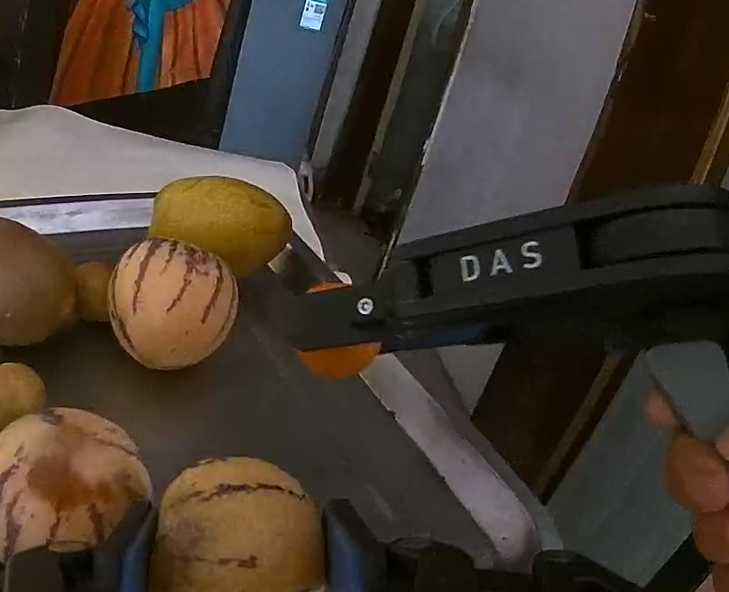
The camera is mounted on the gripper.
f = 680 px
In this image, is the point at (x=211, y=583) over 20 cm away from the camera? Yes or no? no
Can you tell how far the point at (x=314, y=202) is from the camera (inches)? about 96.5 in
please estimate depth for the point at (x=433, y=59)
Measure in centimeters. about 228.4 cm
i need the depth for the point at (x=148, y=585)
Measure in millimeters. about 118 mm
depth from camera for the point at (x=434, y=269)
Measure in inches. about 6.2 in
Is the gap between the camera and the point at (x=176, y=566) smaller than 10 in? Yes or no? yes
